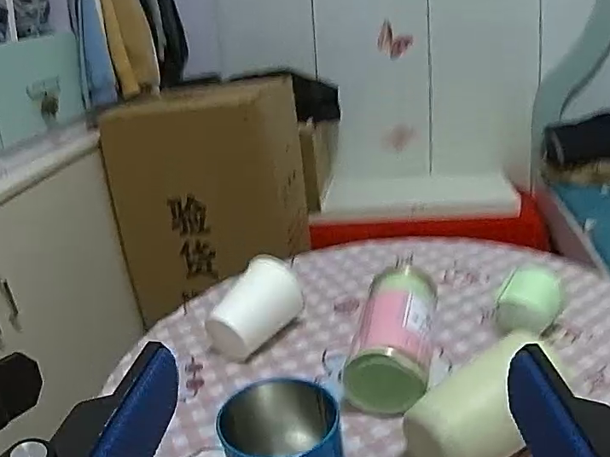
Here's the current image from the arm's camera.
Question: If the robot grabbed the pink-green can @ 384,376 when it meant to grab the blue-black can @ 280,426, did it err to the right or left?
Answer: right

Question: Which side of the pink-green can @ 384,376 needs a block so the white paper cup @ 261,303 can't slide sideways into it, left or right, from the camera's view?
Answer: left

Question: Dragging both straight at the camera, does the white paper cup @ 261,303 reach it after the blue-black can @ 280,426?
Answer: yes

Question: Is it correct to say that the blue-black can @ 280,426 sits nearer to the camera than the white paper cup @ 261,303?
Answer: yes

